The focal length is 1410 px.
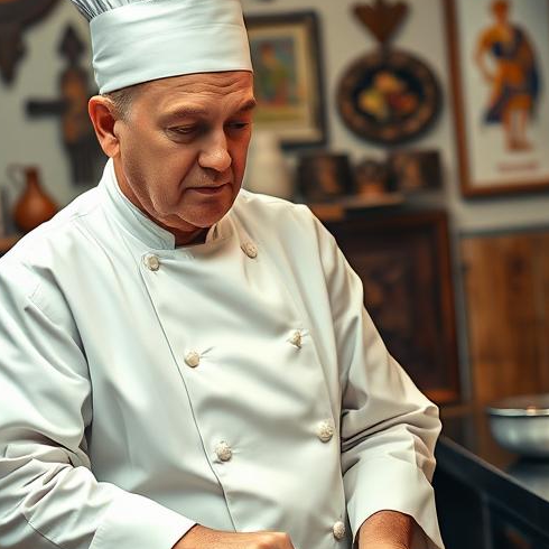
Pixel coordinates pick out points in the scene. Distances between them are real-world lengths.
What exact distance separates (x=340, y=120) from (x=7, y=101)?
3.66 ft

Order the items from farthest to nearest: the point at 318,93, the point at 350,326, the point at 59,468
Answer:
the point at 318,93
the point at 350,326
the point at 59,468

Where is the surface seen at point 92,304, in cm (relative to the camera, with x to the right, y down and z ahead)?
(-25, 4, 191)

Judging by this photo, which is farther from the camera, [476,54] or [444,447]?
[476,54]

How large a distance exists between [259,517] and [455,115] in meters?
3.10

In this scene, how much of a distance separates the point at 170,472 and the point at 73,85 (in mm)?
3011

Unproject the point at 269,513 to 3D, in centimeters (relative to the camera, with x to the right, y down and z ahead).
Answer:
(-1, 32, 188)

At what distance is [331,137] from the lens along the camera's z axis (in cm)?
480

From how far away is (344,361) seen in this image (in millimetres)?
2075

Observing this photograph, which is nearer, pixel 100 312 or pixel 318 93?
pixel 100 312

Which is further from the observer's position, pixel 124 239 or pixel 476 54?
pixel 476 54

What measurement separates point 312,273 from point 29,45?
288cm

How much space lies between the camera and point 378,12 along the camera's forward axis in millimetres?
4762

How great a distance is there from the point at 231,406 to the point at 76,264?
29 centimetres

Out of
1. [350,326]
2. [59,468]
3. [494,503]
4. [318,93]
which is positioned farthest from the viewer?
[318,93]

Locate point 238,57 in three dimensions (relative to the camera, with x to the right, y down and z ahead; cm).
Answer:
(-5, -29, 189)

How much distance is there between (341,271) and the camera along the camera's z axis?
213 cm

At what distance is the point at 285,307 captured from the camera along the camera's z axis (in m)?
2.00

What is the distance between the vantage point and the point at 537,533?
114 inches

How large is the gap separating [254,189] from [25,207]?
74 cm

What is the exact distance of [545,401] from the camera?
3496 mm

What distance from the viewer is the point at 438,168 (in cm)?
470

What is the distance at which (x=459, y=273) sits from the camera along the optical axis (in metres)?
4.80
